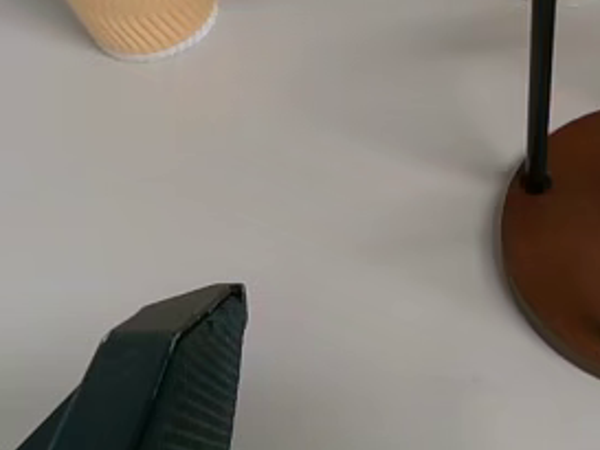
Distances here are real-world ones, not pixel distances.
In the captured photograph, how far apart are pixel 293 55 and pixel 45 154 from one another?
102mm

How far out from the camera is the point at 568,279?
0.253 meters

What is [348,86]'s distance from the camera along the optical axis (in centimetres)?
32.5

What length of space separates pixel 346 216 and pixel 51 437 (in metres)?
0.226

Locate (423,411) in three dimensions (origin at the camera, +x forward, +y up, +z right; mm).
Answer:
(250, -55, 36)

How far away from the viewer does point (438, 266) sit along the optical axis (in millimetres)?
275

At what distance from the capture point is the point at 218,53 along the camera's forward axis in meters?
0.349

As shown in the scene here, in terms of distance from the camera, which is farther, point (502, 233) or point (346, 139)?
point (346, 139)

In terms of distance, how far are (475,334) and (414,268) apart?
0.100 ft

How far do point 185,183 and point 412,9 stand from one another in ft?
0.370

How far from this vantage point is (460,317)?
0.264 m

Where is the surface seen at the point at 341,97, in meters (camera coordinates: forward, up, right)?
(0.323, 0.047, 0.016)

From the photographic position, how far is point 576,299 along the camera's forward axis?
249mm

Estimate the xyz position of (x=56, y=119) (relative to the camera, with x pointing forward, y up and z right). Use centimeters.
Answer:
(34.7, 4.1, -9.4)

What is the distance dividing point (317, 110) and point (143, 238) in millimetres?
78

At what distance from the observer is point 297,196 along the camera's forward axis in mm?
302

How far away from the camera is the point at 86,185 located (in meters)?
0.324

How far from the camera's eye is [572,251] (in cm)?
25.8
